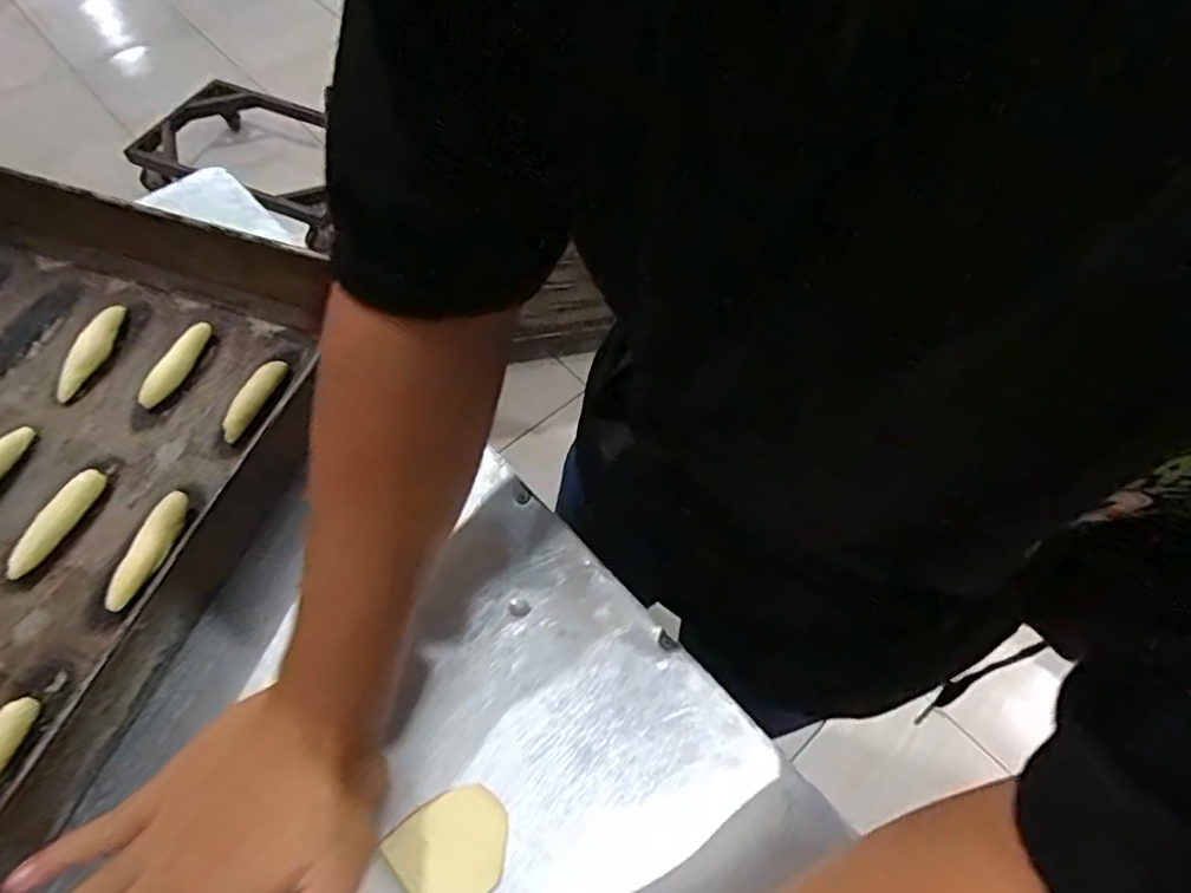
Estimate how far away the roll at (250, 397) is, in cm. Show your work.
Opposite edges: (283, 360), (224, 440)
True size ≈ 6.5 cm
Apparent size = √((283 − 224)² + (440 − 360)²) = 99 px
Focal length ≈ 670 px
Depth = focal length × true size ÷ apparent size = 670 × 6.5 ÷ 99 = 44.0 cm
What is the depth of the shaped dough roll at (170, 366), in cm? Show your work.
Opposite edges: (211, 326), (141, 406)
True size ≈ 7.2 cm
Apparent size = √((211 − 141)² + (406 − 326)²) = 106 px
Depth = focal length × true size ÷ apparent size = 670 × 7.2 ÷ 106 = 45.5 cm
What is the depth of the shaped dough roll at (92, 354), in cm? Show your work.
Opposite edges: (116, 305), (60, 403)
True size ≈ 7.8 cm
Apparent size = √((116 − 60)² + (403 − 305)²) = 113 px
Depth = focal length × true size ÷ apparent size = 670 × 7.8 ÷ 113 = 46.2 cm
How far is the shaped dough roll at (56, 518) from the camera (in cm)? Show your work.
Opposite edges: (101, 471), (5, 578)
True size ≈ 8.4 cm
Apparent size = √((101 − 5)² + (578 − 471)²) = 144 px
Depth = focal length × true size ÷ apparent size = 670 × 8.4 ÷ 144 = 39.1 cm
